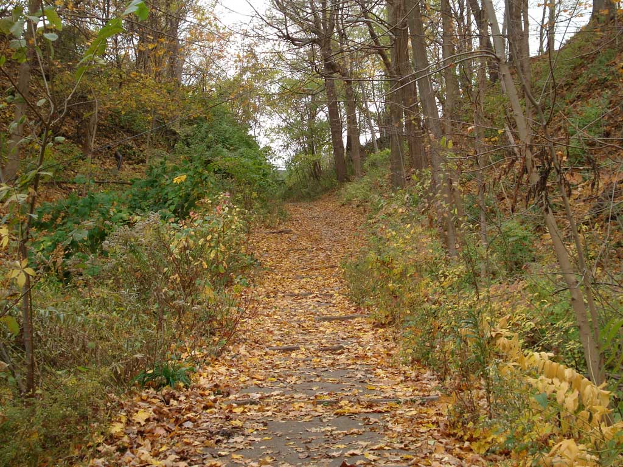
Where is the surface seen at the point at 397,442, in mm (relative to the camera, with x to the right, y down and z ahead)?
(667, 1624, 4074)

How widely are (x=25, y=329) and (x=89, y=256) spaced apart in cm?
412

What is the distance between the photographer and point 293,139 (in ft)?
116

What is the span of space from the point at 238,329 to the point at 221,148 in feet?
43.4

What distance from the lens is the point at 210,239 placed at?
8.56 m

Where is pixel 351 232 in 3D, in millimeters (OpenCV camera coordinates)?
(1357, -31, 17641)

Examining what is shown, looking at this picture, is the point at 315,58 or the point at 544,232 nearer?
the point at 544,232

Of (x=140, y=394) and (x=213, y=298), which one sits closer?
(x=140, y=394)

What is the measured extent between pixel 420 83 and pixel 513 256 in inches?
154

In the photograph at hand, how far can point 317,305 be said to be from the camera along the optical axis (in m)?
9.93

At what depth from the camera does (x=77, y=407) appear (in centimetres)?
380

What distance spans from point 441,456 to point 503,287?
259 centimetres

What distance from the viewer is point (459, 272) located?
6707mm

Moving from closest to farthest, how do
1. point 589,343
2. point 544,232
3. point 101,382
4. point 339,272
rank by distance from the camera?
point 589,343 < point 101,382 < point 544,232 < point 339,272

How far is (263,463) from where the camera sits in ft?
12.5

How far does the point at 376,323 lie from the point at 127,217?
174 inches

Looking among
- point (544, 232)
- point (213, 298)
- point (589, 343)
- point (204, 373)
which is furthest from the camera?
point (544, 232)

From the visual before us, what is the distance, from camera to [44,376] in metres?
4.26

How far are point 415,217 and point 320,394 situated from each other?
642cm

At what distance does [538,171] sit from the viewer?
12.6ft

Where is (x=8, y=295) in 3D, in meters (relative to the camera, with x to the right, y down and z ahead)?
(-2.16, 0.44, 3.75)

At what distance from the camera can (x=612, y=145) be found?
11.2 ft

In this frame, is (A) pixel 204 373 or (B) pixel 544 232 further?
(B) pixel 544 232
